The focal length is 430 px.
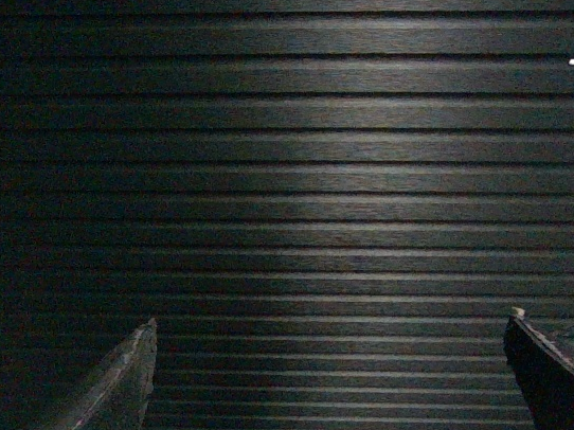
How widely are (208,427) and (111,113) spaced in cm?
33.1

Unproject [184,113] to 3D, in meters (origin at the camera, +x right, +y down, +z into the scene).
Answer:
(-0.068, -0.067, 0.288)

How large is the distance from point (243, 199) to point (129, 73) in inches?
4.41

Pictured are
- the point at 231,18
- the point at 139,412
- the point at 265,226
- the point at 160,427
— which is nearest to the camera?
the point at 139,412

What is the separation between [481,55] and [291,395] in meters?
0.333

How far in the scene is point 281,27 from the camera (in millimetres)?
264

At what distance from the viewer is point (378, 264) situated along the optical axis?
33.7cm

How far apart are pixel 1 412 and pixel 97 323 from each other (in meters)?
0.163

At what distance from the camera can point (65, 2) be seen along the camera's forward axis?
0.261m

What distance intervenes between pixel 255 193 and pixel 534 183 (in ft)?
0.654

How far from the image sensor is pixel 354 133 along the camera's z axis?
291mm

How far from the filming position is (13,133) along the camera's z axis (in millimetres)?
296

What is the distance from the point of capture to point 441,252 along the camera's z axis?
33.1 cm

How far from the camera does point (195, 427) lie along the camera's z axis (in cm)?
43.7

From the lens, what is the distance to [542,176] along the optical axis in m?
0.300

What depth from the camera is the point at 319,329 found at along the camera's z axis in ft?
1.225

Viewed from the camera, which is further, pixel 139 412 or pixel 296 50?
pixel 296 50

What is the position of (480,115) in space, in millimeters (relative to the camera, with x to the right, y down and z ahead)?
(127, -65, 283)

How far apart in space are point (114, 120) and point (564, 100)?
295 millimetres

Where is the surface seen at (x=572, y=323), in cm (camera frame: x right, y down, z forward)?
(24.1, 9.2, 35.3)

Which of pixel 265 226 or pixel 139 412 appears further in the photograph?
pixel 265 226

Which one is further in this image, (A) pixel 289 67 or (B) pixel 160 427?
(B) pixel 160 427

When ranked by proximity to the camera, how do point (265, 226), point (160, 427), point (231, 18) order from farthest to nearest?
point (160, 427) > point (265, 226) > point (231, 18)
